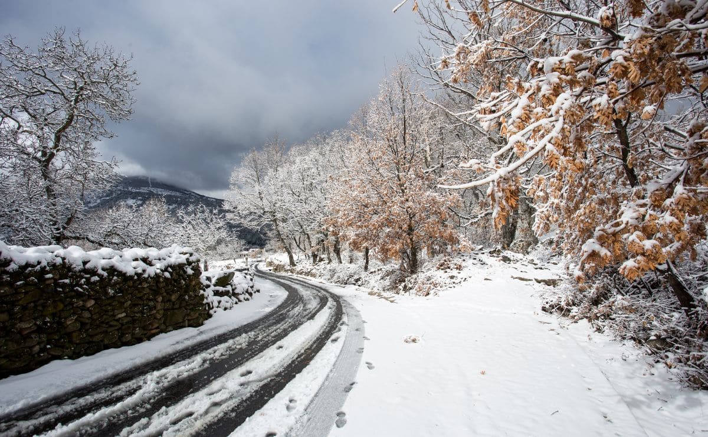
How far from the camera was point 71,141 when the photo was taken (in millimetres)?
8594

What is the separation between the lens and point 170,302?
619 centimetres

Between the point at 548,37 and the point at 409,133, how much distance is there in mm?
9762

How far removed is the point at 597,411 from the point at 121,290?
7.75 metres

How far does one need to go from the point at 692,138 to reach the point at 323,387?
475 cm

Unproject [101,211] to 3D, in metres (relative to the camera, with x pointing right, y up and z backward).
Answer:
(-11.21, 0.30, -11.42)

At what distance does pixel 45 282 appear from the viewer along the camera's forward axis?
4.14m

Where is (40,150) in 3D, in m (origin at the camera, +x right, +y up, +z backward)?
(-9.90, 2.13, -8.13)

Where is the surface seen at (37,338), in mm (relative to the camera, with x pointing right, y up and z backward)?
(-4907, -1861, -3992)

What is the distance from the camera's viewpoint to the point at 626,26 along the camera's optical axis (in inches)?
90.9

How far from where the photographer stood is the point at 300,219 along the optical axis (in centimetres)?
2308

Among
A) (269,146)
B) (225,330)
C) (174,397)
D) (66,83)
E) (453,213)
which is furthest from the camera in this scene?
(269,146)

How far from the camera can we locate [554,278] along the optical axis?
869 cm

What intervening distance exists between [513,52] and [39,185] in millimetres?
12026

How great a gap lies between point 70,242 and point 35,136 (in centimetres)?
607

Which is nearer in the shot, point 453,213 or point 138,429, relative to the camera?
point 138,429

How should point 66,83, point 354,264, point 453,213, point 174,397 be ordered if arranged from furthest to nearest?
point 354,264
point 453,213
point 66,83
point 174,397

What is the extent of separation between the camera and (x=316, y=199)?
22.4m

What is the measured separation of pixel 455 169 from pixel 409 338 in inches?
301

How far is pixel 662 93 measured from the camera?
2004mm

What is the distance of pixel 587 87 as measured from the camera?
84.8 inches

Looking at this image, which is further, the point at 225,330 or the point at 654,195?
the point at 225,330

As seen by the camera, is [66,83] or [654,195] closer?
[654,195]
